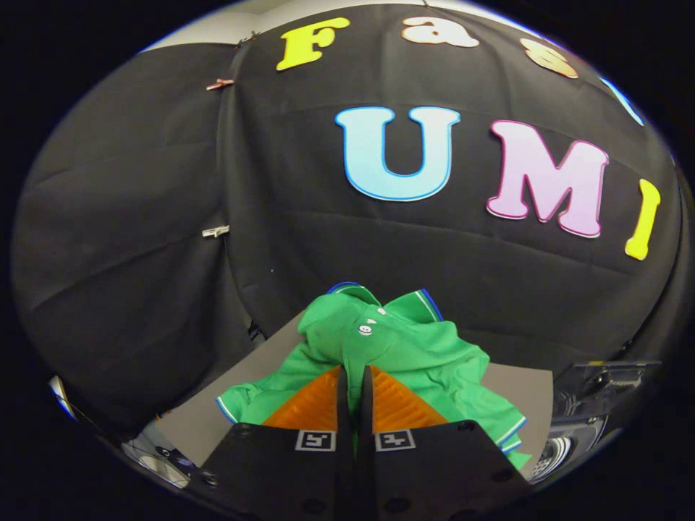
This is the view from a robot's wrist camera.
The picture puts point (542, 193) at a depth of 16.7 inches.
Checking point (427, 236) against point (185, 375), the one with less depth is point (427, 236).
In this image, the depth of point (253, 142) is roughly 28.1 inches.
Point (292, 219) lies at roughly 30.9 inches from the camera.
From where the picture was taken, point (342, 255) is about 29.9 inches away.
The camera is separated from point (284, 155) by 27.2 inches.
